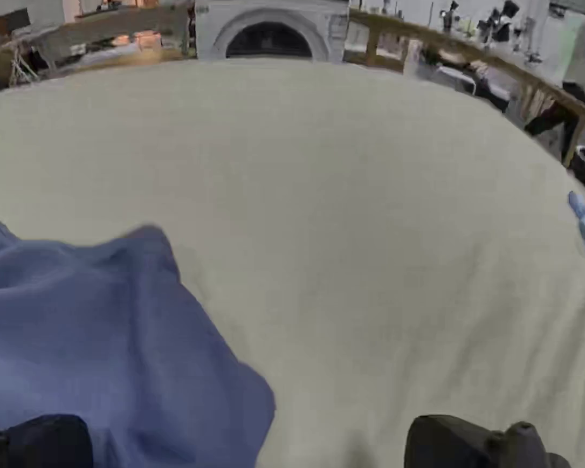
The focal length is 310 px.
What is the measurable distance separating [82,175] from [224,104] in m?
0.235

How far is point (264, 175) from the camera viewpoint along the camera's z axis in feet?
0.904

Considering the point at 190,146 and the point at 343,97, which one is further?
the point at 343,97

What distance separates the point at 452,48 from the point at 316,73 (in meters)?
0.881

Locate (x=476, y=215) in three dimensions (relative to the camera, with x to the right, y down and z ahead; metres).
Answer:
(0.186, -0.023, 0.278)

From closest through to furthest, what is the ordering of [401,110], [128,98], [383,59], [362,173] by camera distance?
[362,173]
[128,98]
[401,110]
[383,59]

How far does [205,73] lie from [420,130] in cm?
43.7

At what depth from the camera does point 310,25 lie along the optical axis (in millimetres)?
1033

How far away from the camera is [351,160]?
0.319 m

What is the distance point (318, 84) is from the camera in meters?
0.554

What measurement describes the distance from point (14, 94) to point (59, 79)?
0.464 ft

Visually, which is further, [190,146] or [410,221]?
[190,146]

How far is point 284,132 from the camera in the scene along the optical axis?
354mm

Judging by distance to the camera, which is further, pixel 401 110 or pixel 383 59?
pixel 383 59

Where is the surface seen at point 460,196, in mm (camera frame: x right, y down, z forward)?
(180, -44, 300)

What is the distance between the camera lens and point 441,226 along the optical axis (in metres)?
0.257

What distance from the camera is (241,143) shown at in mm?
321

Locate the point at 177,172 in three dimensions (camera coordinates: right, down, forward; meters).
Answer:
(-0.104, -0.059, 0.266)

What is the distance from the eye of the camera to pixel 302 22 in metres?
1.025

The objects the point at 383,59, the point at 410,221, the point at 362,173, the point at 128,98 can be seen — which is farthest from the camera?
the point at 383,59

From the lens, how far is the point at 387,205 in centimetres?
26.6

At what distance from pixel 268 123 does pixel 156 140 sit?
138 millimetres

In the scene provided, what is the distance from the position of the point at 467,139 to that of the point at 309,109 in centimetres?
27.3
